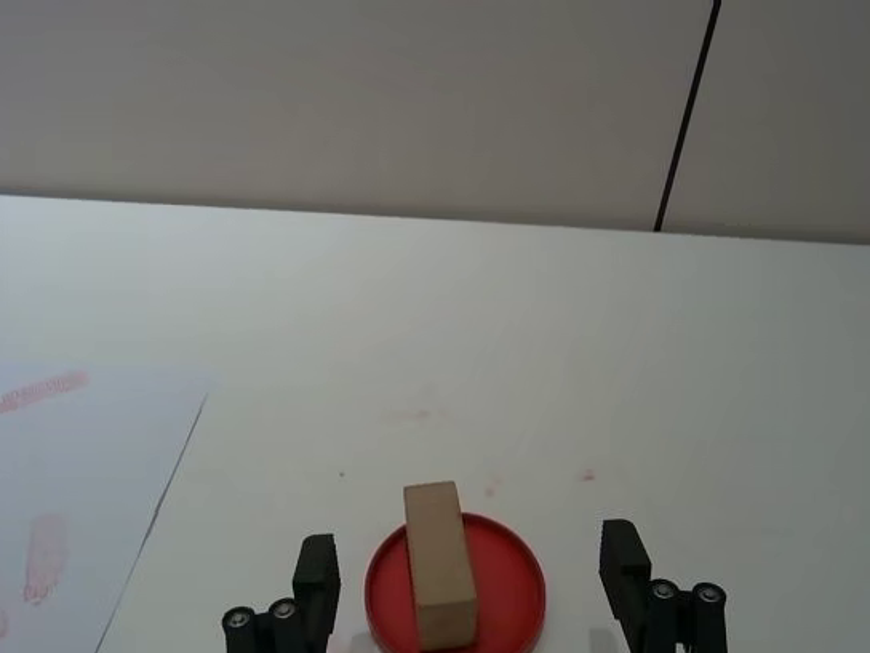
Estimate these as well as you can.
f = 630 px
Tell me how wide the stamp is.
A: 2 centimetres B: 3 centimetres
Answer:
A
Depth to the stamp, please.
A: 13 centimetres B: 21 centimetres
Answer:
B
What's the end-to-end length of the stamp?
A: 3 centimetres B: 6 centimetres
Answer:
B
